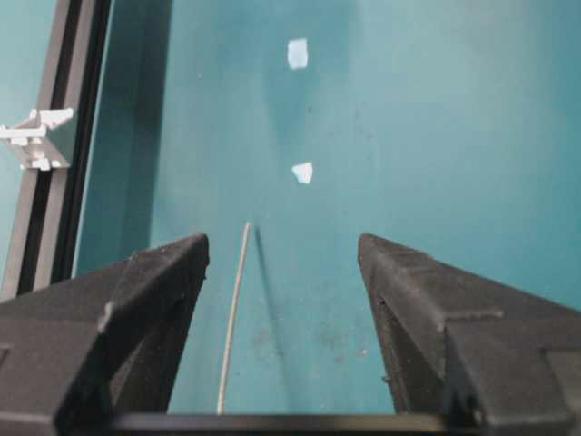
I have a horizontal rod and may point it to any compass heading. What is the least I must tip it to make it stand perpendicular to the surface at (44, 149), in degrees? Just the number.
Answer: 4
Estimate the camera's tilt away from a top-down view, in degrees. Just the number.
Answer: 23
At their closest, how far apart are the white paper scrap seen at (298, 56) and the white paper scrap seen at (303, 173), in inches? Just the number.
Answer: 2
